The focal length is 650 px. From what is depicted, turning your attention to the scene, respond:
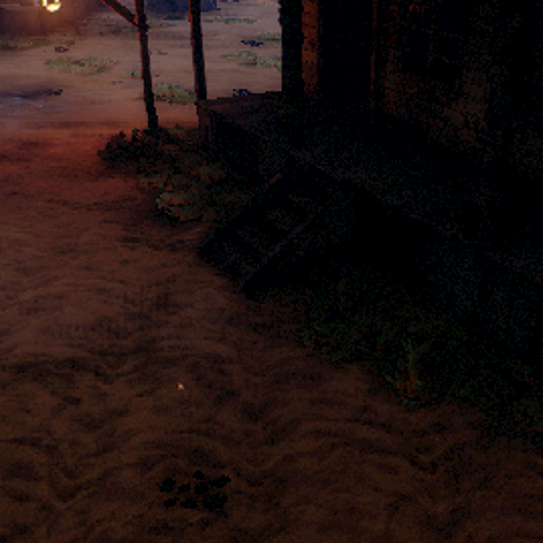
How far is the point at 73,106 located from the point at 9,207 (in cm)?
590

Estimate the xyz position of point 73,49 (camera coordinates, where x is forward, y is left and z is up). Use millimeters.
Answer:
(21503, 5855, 6903)

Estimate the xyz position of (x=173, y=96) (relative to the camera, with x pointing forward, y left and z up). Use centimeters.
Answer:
(1651, 222, 429)

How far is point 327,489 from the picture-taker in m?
5.12

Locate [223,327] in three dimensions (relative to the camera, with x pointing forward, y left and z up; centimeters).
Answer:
(725, 44, -61)

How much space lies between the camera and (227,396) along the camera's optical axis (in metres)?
6.23

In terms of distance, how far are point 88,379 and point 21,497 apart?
1.39m

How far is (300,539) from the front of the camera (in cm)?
471

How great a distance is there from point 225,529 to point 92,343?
2.90 m

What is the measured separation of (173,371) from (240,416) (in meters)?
0.98

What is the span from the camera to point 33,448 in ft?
19.0

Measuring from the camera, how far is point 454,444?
17.8 feet

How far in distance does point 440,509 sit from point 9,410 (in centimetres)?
388

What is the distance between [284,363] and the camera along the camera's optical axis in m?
6.63

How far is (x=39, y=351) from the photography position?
7.06m

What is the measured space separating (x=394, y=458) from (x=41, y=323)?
164 inches

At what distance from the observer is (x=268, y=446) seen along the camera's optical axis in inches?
219

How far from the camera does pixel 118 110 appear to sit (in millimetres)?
15339
